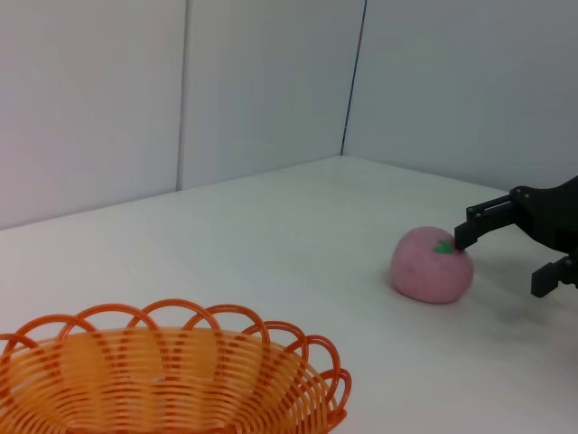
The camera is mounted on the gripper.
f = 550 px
What's the camera depth reading for the point at (238, 235)?

0.51 meters

What's the camera depth reading for the point at (546, 26)?

0.73 meters

What's the camera depth reading for the point at (198, 299)?

0.38 meters

What's the camera depth reading for the point at (449, 43)?

0.80 meters

What's the camera depth reading for the point at (128, 215)?

0.52 meters

What's the camera depth reading for the point at (216, 150)?

0.65 meters

